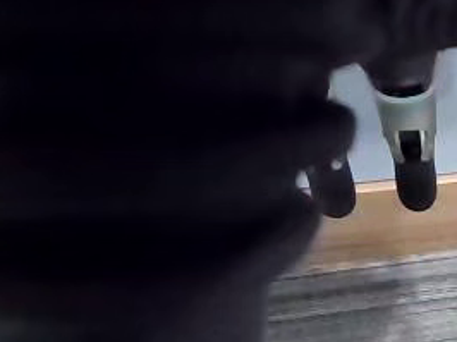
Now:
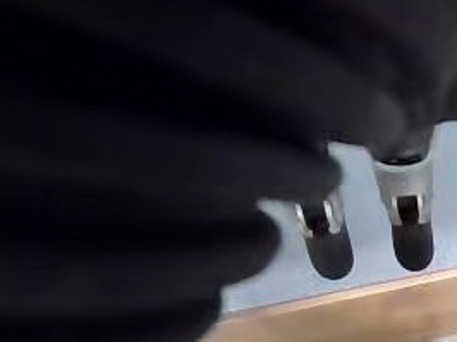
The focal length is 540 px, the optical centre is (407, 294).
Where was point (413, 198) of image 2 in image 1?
moved
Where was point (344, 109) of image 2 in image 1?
on the gripper
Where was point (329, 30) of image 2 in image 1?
on the gripper
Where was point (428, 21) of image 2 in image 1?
on the gripper
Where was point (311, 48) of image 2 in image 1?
on the gripper
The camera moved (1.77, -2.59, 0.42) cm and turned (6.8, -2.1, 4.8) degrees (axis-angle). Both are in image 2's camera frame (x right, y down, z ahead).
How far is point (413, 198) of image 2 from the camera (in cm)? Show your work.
Match in image 1: it moved, so can't triangulate
Depth by eye ≈ 18.7 cm
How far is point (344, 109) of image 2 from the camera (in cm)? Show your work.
Match in image 1: it moves with the camera, so can't triangulate
Depth by eye ≈ 7.6 cm
